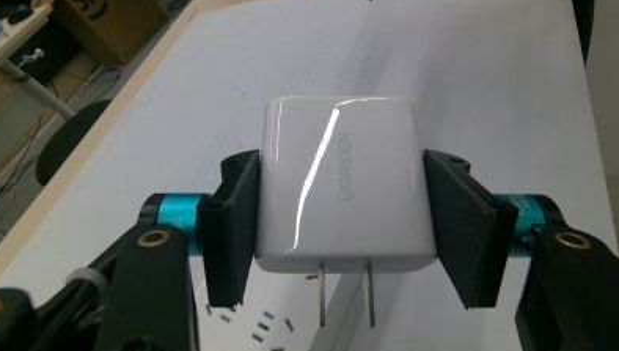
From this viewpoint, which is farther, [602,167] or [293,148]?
[602,167]

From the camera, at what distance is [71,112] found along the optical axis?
5.558 ft

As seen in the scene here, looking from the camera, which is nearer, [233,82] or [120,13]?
[233,82]

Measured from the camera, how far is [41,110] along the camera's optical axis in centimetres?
162.3

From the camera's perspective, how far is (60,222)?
0.370m

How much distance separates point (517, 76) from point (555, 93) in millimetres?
31

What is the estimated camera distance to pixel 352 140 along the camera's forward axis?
8.8 centimetres

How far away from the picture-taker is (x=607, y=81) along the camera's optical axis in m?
1.107

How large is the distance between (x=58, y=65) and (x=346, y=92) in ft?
8.724

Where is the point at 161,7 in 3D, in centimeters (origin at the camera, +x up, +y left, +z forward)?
(130.1, 114.8, 261.6)

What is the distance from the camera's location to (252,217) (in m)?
0.079

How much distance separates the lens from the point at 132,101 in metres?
0.472

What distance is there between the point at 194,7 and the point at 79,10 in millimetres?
2022

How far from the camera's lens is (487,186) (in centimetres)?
22.1

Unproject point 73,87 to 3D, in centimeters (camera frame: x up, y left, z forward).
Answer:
(59.9, 160.9, 230.6)

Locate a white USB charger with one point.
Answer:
(343, 183)

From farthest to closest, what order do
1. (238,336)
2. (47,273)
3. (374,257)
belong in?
(47,273)
(238,336)
(374,257)

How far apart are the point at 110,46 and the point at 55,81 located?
0.413m
